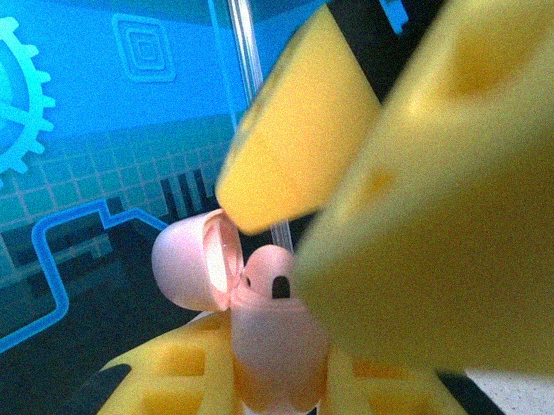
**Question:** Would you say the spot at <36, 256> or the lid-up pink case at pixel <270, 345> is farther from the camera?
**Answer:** the spot at <36, 256>

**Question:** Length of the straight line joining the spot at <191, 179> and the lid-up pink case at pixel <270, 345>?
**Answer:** 26.7 inches

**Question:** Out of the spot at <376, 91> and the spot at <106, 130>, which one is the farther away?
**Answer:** the spot at <106, 130>

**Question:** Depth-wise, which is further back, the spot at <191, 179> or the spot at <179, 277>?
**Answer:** the spot at <191, 179>

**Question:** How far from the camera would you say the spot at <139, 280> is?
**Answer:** 23.9 inches

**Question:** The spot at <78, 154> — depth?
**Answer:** 20.6 inches

